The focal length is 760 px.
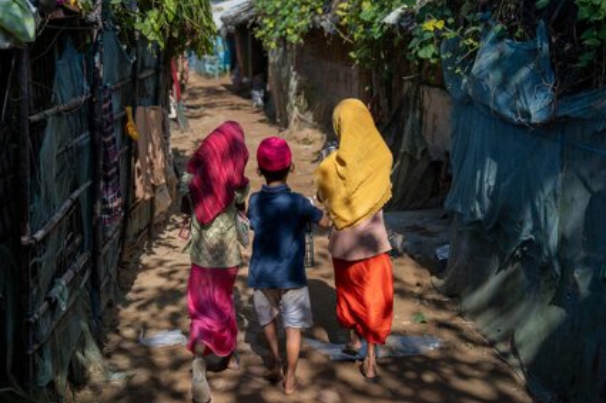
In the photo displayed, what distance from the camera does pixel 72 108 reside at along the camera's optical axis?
4548 millimetres

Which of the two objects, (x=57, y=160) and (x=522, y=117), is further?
(x=522, y=117)

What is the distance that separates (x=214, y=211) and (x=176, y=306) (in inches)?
73.9

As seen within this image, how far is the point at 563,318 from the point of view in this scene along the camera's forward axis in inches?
188

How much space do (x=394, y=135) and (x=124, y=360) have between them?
554cm

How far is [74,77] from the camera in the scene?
4747 mm

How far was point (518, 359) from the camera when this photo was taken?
5203 mm

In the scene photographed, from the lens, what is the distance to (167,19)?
6532 millimetres

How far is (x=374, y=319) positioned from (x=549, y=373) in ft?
3.71

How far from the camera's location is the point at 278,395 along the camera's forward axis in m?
4.74

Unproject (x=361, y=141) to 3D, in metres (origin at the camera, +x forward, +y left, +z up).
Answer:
(4.84, -0.37, 0.38)

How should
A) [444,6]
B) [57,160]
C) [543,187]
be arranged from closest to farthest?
1. [57,160]
2. [543,187]
3. [444,6]

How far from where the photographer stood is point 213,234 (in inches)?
182

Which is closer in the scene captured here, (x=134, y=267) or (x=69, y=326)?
(x=69, y=326)

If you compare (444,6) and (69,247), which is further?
(444,6)

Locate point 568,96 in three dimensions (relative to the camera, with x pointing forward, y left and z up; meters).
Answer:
(4.76, -1.62, 0.65)

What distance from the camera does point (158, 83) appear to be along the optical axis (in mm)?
8614

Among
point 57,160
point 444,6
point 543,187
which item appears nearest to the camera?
point 57,160

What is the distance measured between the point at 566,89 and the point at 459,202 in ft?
6.11

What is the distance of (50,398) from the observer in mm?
4078

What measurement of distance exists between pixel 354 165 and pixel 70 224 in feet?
6.10

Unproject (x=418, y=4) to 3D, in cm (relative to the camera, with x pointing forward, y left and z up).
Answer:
(768, -115, 197)

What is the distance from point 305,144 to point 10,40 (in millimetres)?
12700
